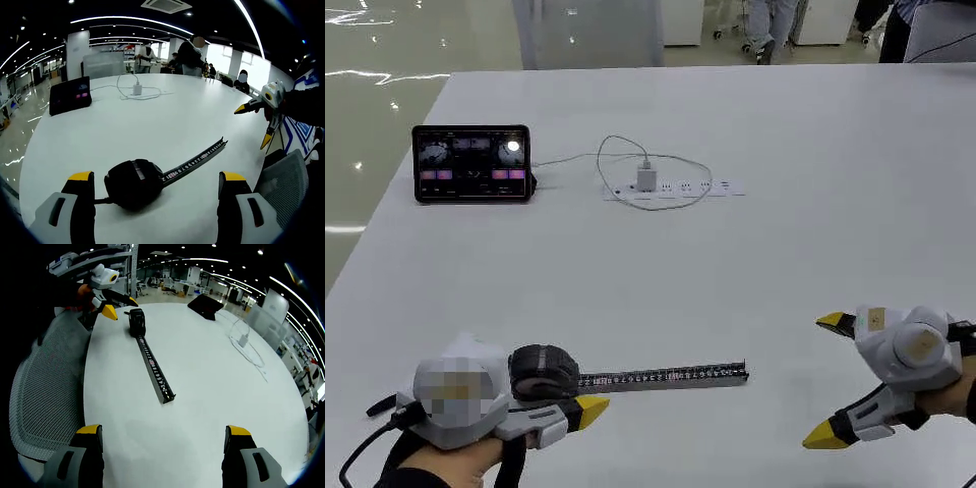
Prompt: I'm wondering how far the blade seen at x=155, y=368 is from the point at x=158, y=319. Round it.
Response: about 28 cm

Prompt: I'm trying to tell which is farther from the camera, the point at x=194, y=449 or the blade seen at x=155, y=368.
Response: the blade seen at x=155, y=368

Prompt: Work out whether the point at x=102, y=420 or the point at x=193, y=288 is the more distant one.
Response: the point at x=193, y=288

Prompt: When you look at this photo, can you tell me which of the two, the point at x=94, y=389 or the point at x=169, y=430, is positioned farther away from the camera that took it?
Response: the point at x=94, y=389

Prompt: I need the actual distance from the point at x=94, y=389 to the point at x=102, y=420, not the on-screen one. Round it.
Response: about 8 cm

